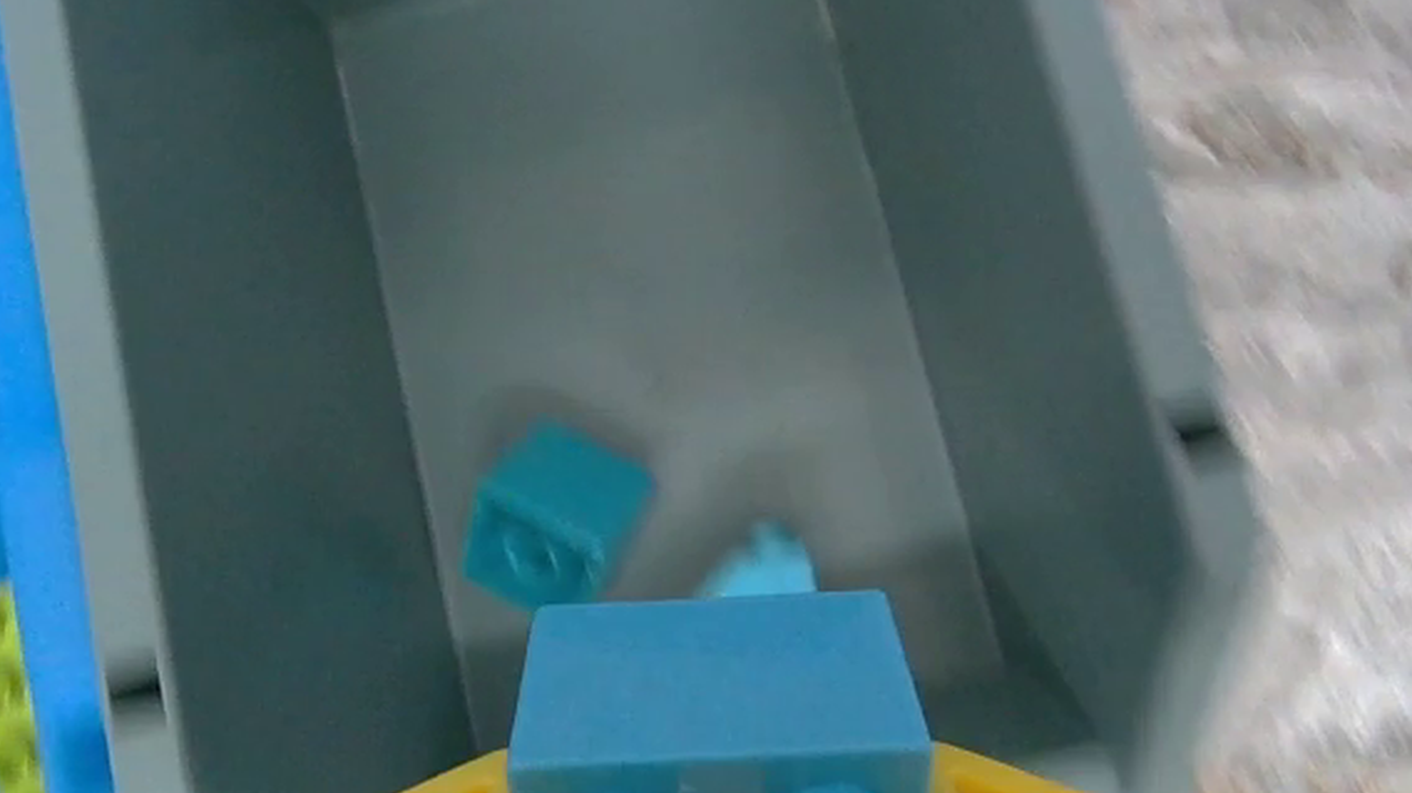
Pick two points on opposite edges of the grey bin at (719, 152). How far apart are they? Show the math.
Actual span ≈ 15.3 cm
Edges: (52, 345), (1188, 305)
Span in pixels = √((1188 - 52)² + (345 - 305)²) = 1137 px
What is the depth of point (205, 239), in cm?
16.5
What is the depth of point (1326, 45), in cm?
24.8
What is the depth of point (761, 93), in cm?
24.9
